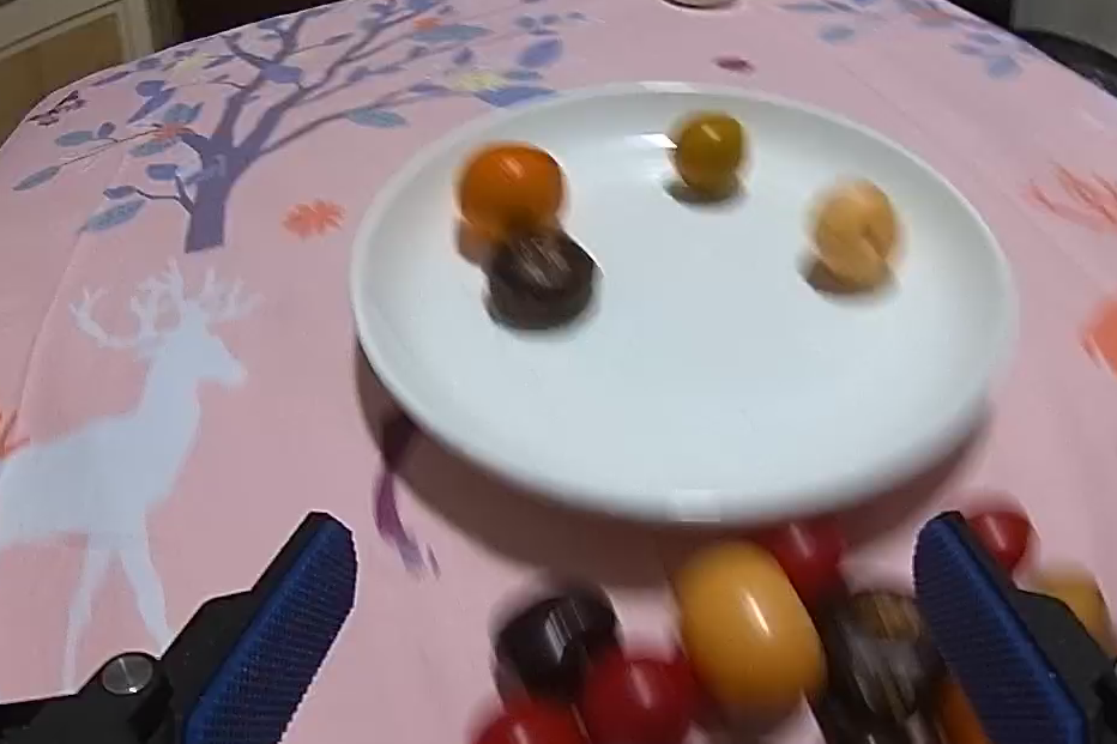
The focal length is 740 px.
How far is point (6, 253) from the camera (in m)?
0.33
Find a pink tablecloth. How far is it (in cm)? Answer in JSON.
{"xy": [165, 374], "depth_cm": 27.0}
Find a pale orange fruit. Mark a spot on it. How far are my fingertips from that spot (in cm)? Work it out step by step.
Where the fingertips would meet: at (631, 515), depth: about 13.1 cm
Pale orange fruit: at (855, 233), depth: about 29.0 cm
Forward = object depth - fingertip depth = 29.0 - 13.1 = 15.9 cm
Right of the fingertips: about 9.1 cm
Down from the fingertips: about -7.2 cm
Straight-line distance = sqrt(forward^2 + right^2 + down^2) = sqrt(15.9^2 + 9.1^2 + (-7.2)^2) = 19.7 cm
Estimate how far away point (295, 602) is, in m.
0.09
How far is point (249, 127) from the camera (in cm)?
43.3
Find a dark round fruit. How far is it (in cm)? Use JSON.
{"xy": [539, 280], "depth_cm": 26.9}
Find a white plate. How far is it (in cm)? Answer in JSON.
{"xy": [705, 398], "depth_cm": 25.8}
